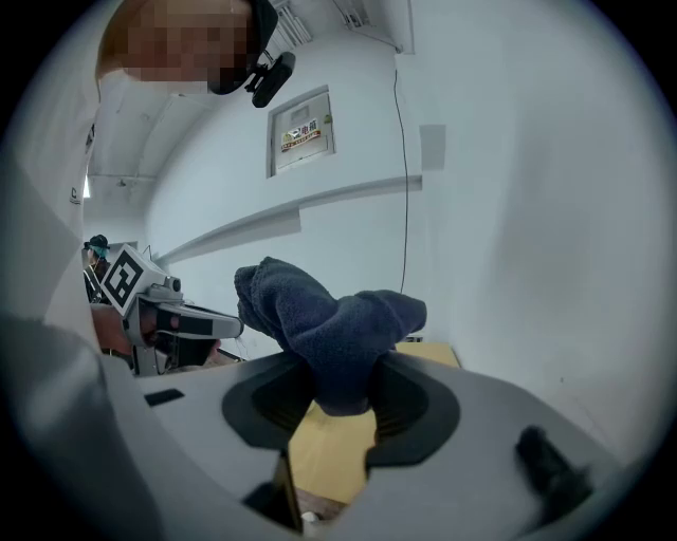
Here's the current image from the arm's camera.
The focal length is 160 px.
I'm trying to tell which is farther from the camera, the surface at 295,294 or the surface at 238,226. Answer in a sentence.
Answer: I think the surface at 238,226.
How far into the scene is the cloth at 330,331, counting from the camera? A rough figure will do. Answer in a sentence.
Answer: The cloth at 330,331 sits about 8 centimeters away.
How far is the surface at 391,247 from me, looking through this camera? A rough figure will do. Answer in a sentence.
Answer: The surface at 391,247 sits about 76 centimeters away.
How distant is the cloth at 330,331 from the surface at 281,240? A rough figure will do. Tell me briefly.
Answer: About 113 centimeters.
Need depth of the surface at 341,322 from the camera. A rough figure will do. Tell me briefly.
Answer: About 8 centimeters.
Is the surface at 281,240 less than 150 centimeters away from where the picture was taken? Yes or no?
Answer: yes
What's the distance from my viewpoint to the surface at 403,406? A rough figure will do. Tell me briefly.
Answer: About 6 centimeters.
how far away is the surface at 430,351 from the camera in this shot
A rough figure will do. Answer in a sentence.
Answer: The depth is 58 centimeters.
